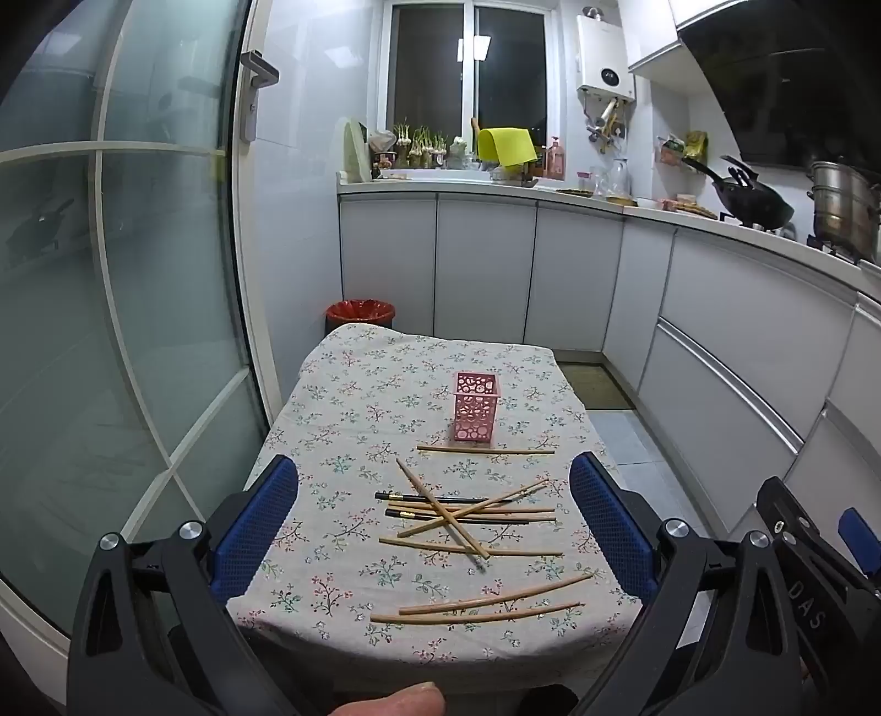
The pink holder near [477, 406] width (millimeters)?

~69 mm

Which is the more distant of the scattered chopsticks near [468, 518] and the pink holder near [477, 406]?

the pink holder

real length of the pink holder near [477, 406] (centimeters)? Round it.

~13 cm

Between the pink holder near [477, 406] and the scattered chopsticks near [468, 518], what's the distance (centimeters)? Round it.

~18 cm

